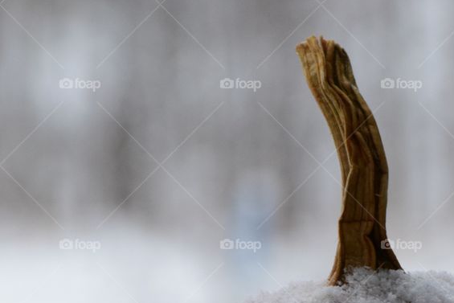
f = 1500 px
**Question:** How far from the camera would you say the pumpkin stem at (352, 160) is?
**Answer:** 48.7 cm

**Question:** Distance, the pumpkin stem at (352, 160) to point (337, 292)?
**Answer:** 4.3 cm

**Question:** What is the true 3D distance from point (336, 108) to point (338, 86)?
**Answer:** 0.7 cm

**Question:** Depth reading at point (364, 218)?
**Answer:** 48.9 cm

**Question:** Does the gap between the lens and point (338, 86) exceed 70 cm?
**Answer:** Nope

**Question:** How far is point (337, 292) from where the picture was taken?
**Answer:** 48.5 cm

